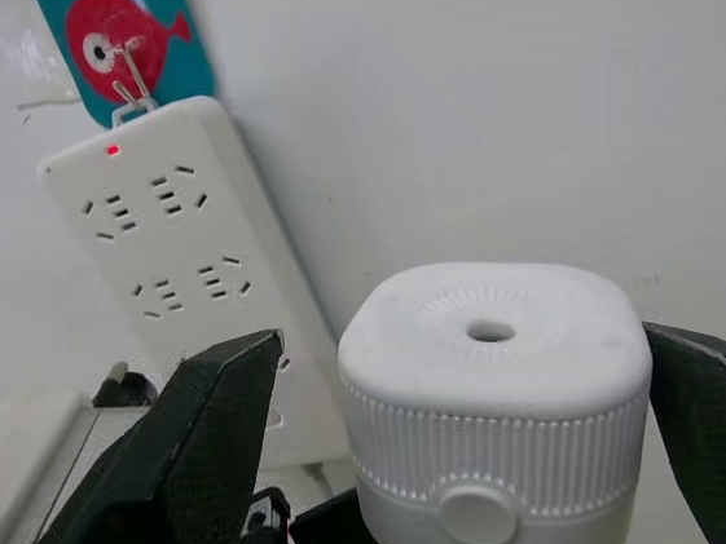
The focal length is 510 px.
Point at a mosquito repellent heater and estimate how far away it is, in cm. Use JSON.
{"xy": [496, 377], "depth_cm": 7.3}
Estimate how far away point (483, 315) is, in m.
0.092
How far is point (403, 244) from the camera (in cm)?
22.4
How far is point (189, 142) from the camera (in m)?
0.183
